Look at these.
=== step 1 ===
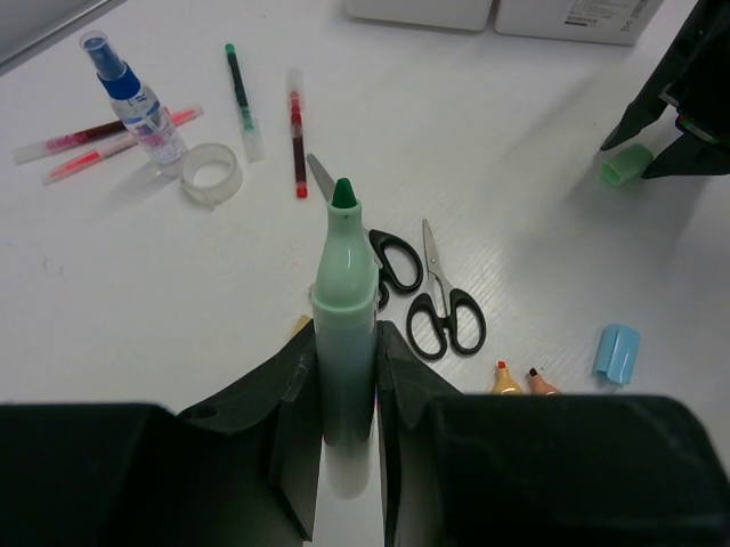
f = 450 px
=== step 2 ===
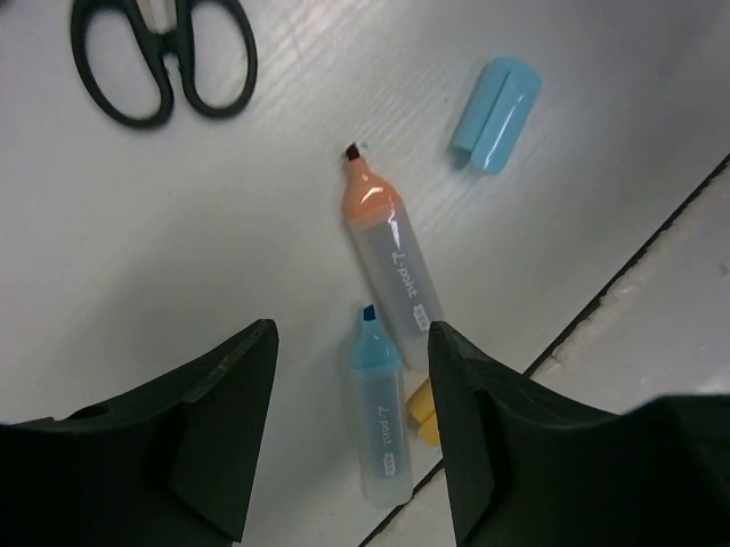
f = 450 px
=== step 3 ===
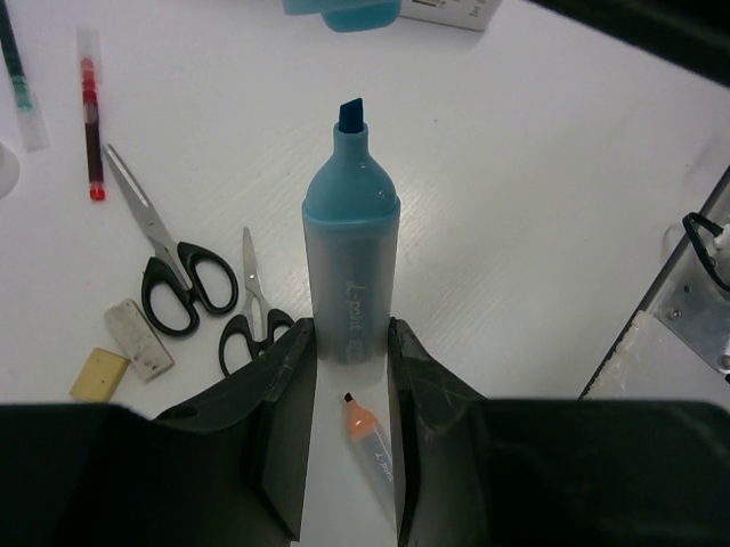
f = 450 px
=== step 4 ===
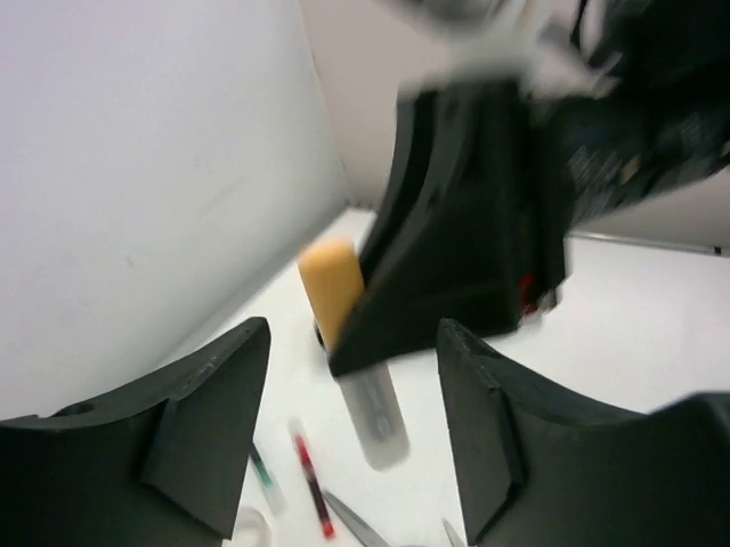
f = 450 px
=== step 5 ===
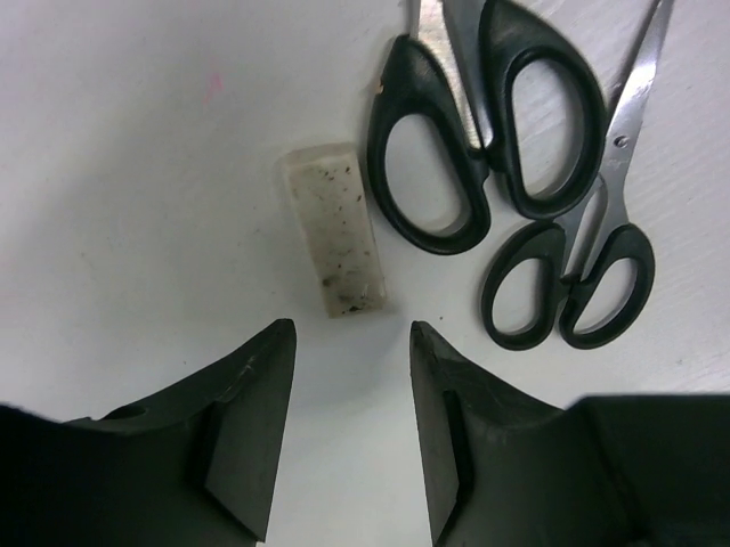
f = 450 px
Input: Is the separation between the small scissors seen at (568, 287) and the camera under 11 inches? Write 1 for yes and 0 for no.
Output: 1
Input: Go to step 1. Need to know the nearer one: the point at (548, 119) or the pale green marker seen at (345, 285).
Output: pale green marker seen at (345, 285)
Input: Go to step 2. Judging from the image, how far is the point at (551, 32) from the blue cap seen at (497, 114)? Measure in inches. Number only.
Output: 1.8
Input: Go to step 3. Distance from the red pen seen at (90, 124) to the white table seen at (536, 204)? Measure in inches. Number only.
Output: 14.0
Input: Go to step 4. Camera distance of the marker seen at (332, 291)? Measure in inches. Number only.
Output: 7.4
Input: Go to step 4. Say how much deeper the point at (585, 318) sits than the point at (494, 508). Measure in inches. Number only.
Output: 18.8
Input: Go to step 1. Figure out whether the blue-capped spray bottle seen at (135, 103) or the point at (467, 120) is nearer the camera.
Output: blue-capped spray bottle seen at (135, 103)
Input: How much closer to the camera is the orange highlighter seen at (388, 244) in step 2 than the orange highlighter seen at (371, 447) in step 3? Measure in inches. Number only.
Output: 4.9
